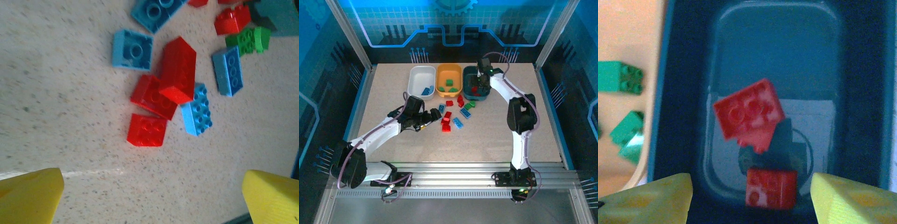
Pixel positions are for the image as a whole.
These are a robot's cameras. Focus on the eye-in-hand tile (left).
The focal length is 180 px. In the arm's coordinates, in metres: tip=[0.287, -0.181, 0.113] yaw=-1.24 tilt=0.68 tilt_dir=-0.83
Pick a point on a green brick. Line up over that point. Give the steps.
Green brick: pixel (247, 39)
Where the gripper would land: (88, 128)
Error right in the image ≈ 0.229 m
Error up in the image ≈ 0.099 m
Image right, in the arm's axes = (cos(yaw), sin(yaw)) = (cos(-1.24), sin(-1.24)) = (0.325, -0.946)
Image up, in the arm's axes = (-sin(yaw), cos(yaw)) = (0.946, 0.325)
Move = error right * image right + error up * image up = 0.229 * (0.325, -0.946) + 0.099 * (0.946, 0.325) = (0.168, -0.184) m
Target = tip + move = (0.287, -0.181) + (0.168, -0.184) = (0.455, -0.365) m
Distance to move = sqrt(0.168^2 + (-0.184)^2) = 0.249 m
Lined up before moving (within 0.02 m)? 0.249 >= 0.02, so no
